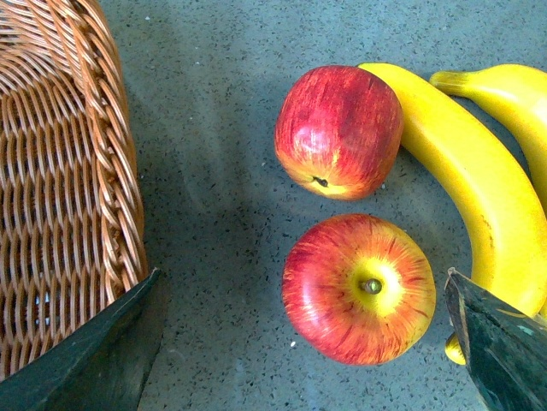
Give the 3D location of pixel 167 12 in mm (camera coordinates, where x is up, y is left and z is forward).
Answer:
(152, 81, 260)

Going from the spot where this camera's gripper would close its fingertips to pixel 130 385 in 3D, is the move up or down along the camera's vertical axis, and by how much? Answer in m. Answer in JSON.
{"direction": "down", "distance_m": 0.020}

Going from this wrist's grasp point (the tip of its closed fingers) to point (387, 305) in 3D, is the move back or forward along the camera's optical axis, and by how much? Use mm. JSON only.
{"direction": "forward", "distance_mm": 50}

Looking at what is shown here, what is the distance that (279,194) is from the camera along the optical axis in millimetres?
229

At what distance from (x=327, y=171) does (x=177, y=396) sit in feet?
0.505

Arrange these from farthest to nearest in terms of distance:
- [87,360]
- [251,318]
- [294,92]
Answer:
[251,318], [294,92], [87,360]

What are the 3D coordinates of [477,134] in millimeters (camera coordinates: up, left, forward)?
(45, -123, 203)

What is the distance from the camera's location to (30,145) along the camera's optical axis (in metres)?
0.205

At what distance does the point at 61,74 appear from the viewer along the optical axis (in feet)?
0.734

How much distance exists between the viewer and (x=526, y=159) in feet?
0.798

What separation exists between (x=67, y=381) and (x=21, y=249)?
0.168 metres

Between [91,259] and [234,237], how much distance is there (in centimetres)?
8.5

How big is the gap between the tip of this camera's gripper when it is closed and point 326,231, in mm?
64

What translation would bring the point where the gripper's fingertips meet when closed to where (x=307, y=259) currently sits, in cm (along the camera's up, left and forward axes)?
(-0.1, -0.7, 5.6)

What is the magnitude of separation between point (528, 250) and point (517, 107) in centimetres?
10.2

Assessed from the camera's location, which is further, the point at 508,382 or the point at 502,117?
the point at 502,117

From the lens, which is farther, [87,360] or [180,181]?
[180,181]

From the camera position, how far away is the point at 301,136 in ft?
0.565

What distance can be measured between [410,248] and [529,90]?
15.5 centimetres

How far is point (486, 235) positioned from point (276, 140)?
136mm

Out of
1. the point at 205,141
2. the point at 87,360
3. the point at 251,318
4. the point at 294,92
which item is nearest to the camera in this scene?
the point at 87,360

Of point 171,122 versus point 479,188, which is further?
point 171,122

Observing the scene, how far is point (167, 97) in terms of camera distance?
0.243 m

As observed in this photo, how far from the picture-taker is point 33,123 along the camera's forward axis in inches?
8.28

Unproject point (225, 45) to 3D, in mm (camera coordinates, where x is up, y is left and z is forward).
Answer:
(123, 36, 255)

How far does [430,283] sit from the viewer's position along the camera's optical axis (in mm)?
156

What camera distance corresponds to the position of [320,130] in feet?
0.548
